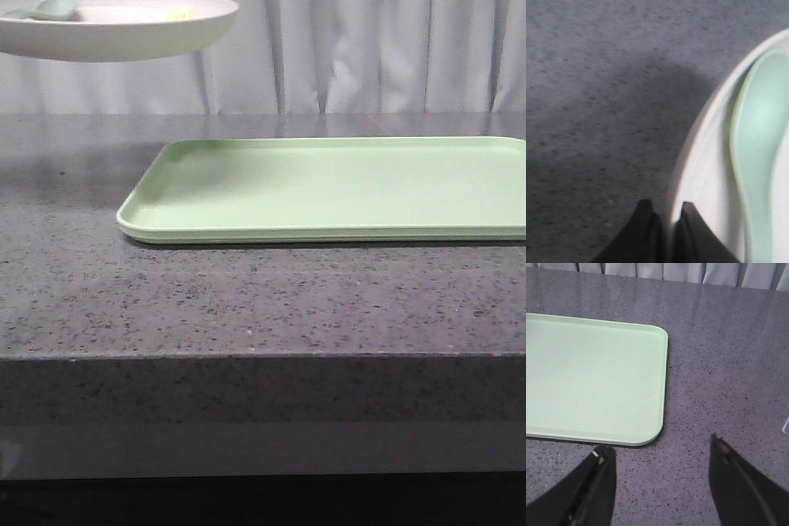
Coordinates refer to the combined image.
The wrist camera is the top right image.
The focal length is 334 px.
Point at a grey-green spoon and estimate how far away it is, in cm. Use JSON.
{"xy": [760, 136], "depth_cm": 16.9}
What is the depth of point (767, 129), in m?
0.172
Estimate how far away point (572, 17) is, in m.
0.268
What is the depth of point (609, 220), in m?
0.243
